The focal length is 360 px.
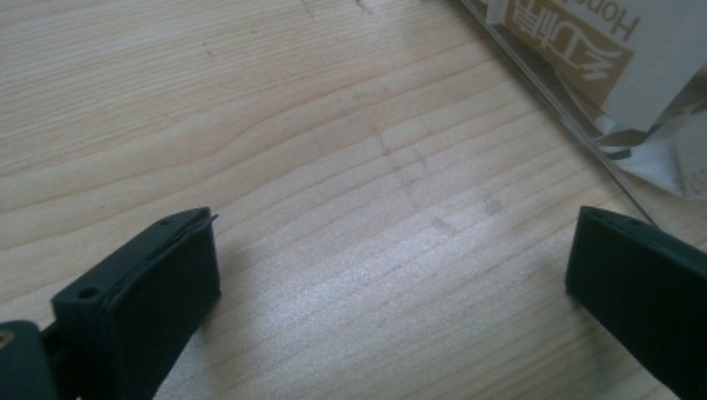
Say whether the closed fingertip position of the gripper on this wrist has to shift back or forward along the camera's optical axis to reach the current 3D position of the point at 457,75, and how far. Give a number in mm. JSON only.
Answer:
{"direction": "forward", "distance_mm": 26}

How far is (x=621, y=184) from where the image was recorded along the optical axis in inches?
4.73

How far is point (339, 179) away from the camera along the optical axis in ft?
0.392

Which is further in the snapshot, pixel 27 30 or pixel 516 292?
pixel 27 30

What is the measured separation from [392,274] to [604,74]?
92mm

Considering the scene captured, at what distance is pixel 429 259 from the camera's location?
109 mm

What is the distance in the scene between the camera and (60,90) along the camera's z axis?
12.8 cm

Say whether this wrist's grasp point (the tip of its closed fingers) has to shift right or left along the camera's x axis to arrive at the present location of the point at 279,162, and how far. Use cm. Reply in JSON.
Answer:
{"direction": "left", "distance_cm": 3.5}

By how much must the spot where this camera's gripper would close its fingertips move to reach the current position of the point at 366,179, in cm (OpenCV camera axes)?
(-0.6, -1.3, 0.7)

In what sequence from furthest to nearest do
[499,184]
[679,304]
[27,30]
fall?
[27,30] → [499,184] → [679,304]

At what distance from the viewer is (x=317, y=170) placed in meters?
0.121

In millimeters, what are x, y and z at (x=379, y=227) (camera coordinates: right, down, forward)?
(9, 9, 113)

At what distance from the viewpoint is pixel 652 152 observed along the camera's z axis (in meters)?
0.113

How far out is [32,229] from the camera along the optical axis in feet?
0.356

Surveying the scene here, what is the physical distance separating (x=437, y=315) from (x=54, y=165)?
130 mm

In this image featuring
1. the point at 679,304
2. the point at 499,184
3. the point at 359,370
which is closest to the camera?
the point at 679,304

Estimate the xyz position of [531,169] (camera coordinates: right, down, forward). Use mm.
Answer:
(61, -10, 122)

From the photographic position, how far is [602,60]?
0.112 m

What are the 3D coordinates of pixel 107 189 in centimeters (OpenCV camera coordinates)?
(-7.8, -0.3, 11.4)

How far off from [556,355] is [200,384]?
0.315 feet

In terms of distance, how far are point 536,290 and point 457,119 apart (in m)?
0.063

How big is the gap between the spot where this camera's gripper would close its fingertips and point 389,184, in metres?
0.014

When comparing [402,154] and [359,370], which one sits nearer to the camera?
[359,370]

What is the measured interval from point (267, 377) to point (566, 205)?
10.5cm

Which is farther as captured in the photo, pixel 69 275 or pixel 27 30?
pixel 27 30

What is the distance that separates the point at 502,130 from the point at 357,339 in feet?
0.285

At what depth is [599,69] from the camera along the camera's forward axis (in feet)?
0.372
